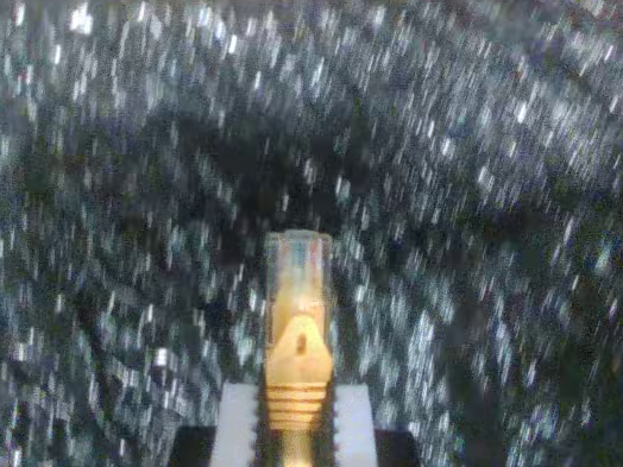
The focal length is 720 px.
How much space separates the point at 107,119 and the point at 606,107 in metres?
0.119

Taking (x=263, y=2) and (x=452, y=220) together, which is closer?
(x=263, y=2)

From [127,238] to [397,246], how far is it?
0.066 m

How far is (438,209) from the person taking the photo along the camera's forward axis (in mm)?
180

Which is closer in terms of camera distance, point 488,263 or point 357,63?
point 357,63

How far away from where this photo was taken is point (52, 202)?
0.530 feet

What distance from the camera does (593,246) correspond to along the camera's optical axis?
0.193 metres

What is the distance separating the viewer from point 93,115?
0.158 m

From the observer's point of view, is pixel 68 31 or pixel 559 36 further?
pixel 559 36

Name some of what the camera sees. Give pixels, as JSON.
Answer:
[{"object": "clear plug", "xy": [296, 276]}, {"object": "cable", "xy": [296, 358]}]

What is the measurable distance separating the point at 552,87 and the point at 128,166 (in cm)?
10.2

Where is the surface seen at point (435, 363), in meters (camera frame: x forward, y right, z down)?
(0.196, 0.034, 0.035)

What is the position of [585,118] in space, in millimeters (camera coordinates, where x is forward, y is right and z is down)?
(181, 67, -28)

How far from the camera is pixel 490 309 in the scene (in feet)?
0.633

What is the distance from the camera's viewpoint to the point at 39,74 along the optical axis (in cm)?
15.3

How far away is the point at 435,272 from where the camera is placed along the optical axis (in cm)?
18.6

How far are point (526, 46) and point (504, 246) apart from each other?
0.049 meters

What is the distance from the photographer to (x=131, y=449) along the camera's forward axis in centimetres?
18.7
